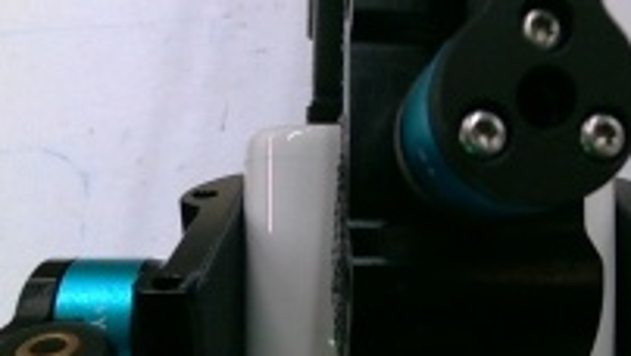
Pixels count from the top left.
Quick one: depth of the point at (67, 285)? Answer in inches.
About 3.4 inches from the camera.
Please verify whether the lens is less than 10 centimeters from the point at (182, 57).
No
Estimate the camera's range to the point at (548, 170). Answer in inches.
It's roughly 2.6 inches from the lens.
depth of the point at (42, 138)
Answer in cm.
Approximately 35.0 centimeters.
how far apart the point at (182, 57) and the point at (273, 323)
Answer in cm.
Straight line: 27.8 centimeters.
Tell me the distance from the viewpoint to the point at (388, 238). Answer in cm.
Depth: 7.4 centimeters.
